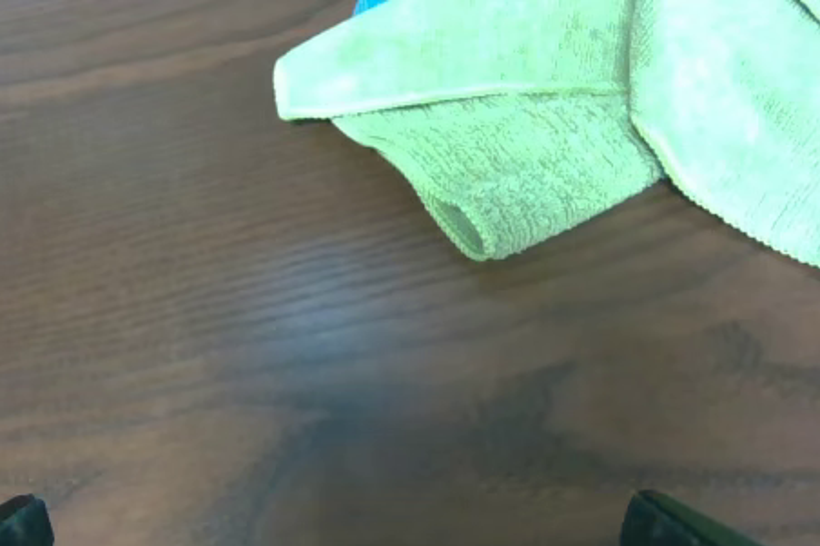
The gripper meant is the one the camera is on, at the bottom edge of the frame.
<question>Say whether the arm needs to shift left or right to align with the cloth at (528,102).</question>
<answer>right</answer>
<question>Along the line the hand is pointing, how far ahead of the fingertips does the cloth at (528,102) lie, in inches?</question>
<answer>6.7 inches</answer>
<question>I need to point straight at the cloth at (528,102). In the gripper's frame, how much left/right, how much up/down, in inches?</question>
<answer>right: 3.0 inches / up: 2.2 inches</answer>
